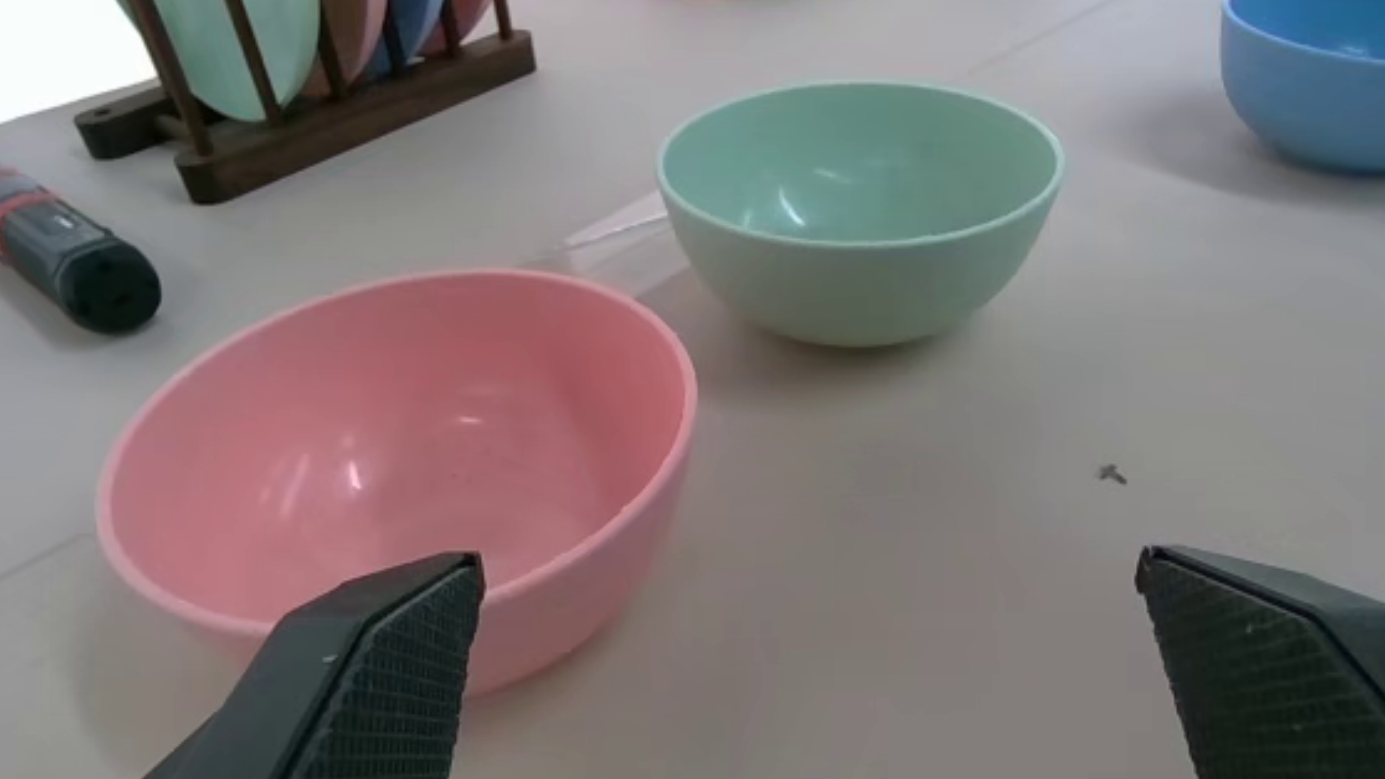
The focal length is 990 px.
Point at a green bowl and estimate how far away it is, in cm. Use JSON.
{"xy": [860, 207], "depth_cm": 37.8}
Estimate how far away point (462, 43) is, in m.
0.567
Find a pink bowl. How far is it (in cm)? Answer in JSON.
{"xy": [408, 457], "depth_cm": 28.1}
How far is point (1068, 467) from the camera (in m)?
0.275
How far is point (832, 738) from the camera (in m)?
0.213
